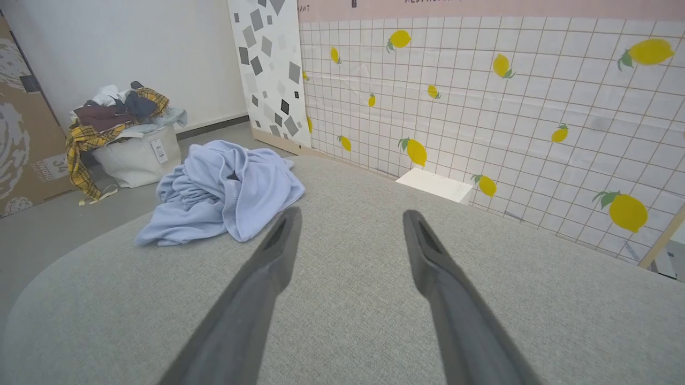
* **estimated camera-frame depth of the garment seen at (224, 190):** 316 mm.
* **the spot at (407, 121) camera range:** 939 mm.
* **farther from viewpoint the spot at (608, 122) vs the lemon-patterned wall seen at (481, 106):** The lemon-patterned wall seen at (481, 106).
